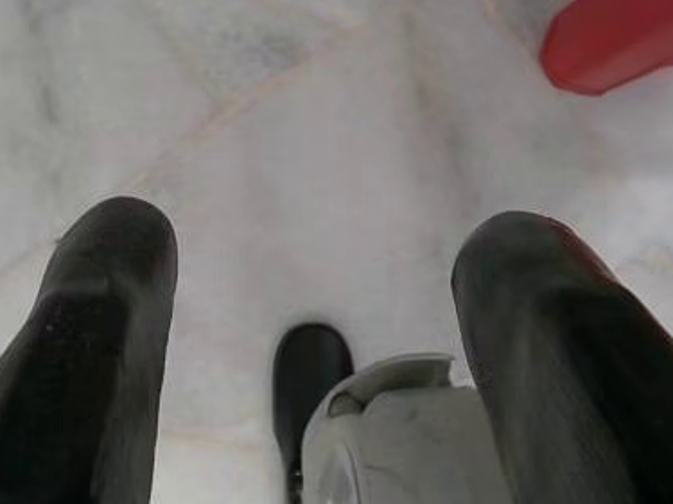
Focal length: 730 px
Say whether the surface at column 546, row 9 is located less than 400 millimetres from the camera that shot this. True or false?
false
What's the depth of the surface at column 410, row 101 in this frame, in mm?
652
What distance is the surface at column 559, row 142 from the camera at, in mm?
666
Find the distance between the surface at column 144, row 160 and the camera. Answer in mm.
630
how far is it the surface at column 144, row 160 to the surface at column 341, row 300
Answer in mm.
214
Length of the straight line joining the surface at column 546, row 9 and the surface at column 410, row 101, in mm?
150
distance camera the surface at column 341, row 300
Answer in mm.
649
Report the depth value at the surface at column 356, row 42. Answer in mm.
646
